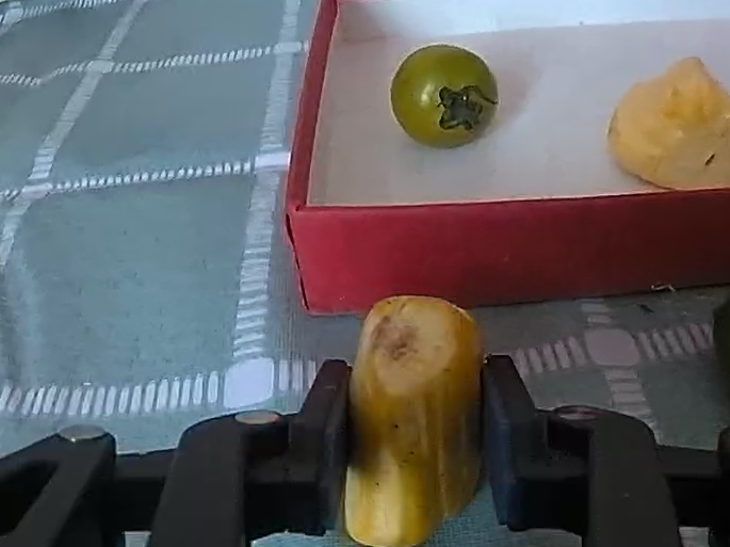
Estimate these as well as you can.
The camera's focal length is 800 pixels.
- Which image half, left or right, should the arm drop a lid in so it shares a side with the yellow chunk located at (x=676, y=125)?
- Right
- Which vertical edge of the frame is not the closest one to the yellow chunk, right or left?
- Left
